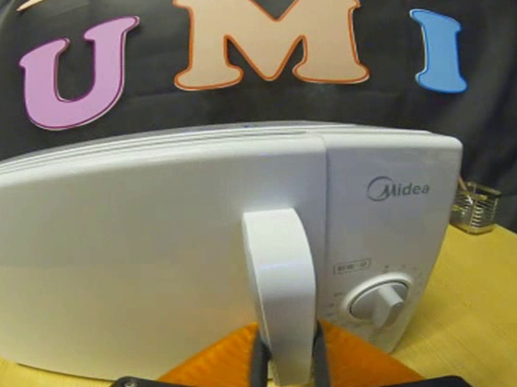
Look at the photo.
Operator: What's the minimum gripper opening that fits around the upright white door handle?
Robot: 0.9 in
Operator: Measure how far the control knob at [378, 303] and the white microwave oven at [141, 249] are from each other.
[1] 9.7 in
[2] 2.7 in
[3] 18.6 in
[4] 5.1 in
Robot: [4]
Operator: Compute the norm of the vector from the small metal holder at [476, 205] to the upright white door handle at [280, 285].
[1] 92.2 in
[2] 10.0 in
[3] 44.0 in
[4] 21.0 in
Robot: [4]
